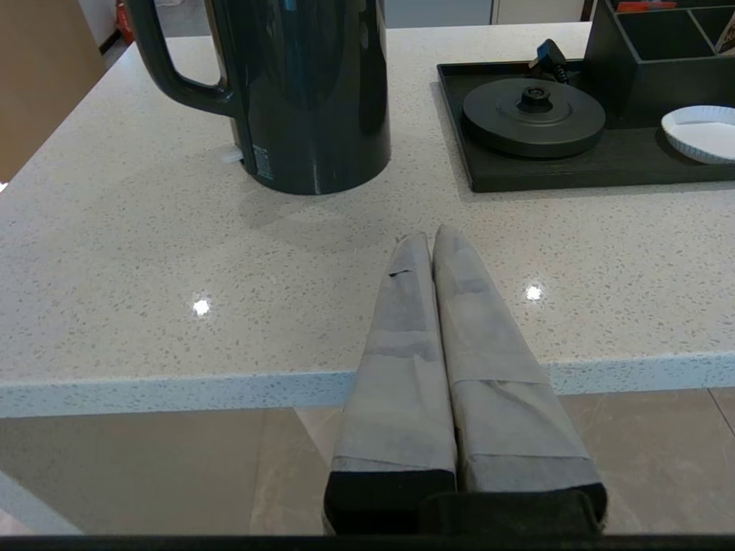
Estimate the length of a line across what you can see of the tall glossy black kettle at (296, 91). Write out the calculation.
True size ≈ 16.8 cm
Edge pixels: (163, 91), (386, 91)
Apparent size = 386 - 163 = 223 px
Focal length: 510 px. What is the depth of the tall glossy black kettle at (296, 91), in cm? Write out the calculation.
Distance from the camera = focal length × true size / apparent size = 510 × 16.8 / 223 = 38.4 cm
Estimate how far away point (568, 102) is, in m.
0.506
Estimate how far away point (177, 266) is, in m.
0.384
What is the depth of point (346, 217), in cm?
42.2
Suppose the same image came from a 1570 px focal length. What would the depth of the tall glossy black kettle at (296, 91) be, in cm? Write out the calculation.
Distance from the camera = focal length × true size / apparent size = 1570 × 16.8 / 223 = 118.3 cm
